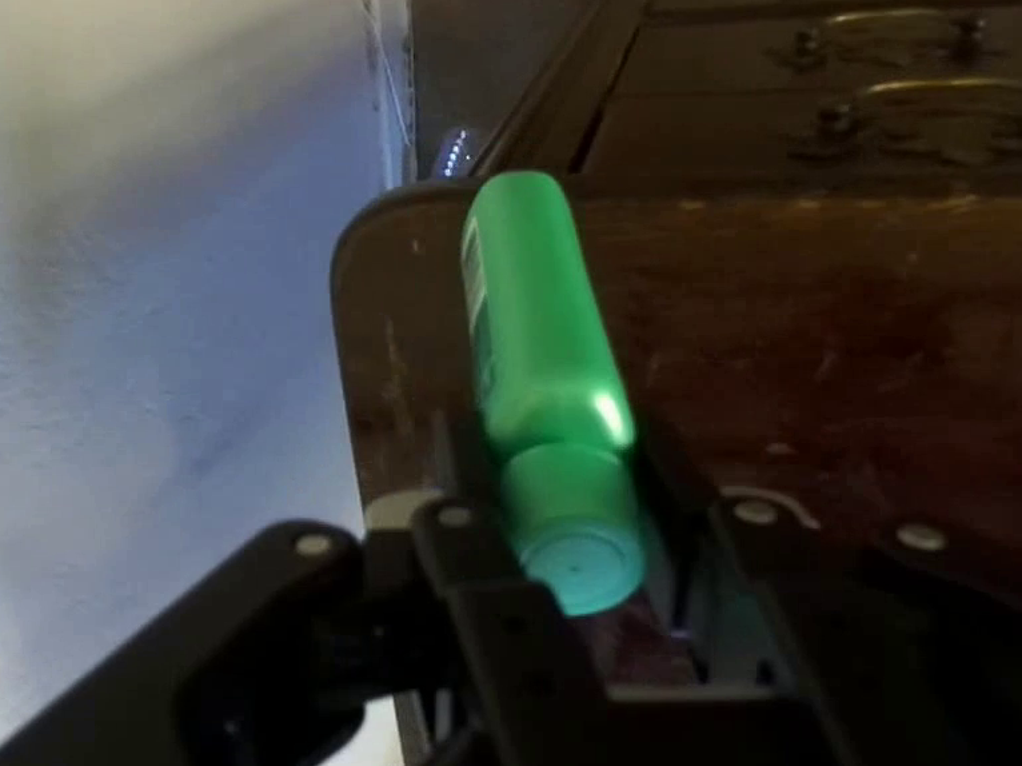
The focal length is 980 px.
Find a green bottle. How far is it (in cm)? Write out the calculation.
Location: (547, 378)
Opposite edges: (479, 408), (620, 377)
Size in the image = sqrt((620 - 479)^2 + (408 - 377)^2) = 144 px
True size: about 2.4 cm
Depth = focal length * true size / size in the image = 980 * 2.4 / 144 = 16.3 cm
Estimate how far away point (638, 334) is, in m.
0.255
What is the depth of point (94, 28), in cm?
55.1
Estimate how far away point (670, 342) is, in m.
0.253
